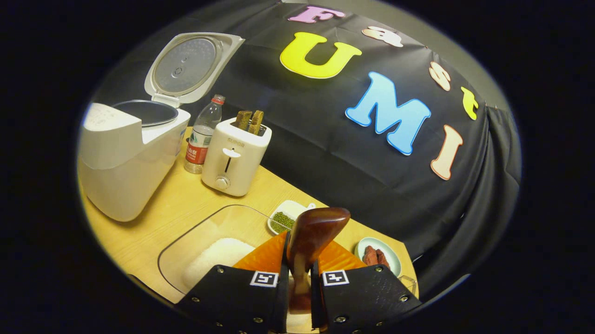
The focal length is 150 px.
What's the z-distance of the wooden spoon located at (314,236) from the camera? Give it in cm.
approximately 7 cm

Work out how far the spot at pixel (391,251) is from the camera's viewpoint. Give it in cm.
approximately 34 cm

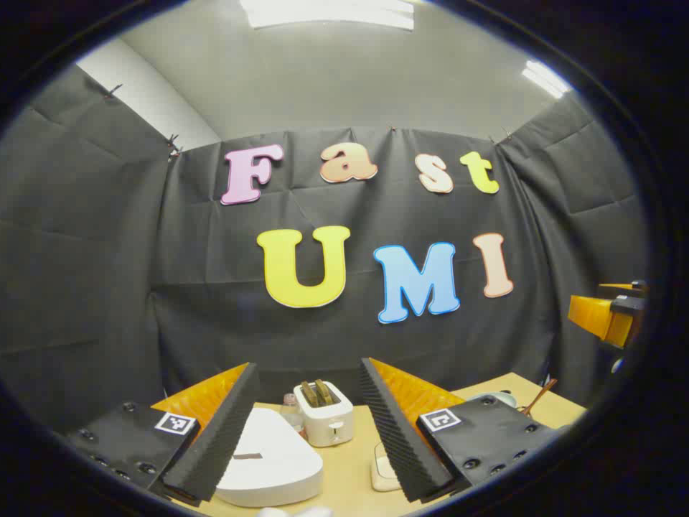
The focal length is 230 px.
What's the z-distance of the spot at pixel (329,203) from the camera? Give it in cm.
approximately 94 cm

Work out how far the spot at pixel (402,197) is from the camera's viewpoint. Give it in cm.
approximately 95 cm

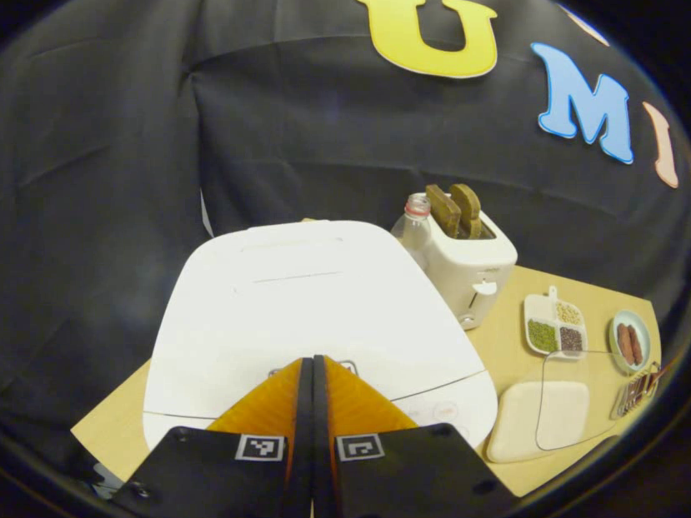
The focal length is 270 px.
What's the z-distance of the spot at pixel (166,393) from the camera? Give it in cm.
approximately 13 cm

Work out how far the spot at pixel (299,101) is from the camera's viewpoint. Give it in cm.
approximately 56 cm

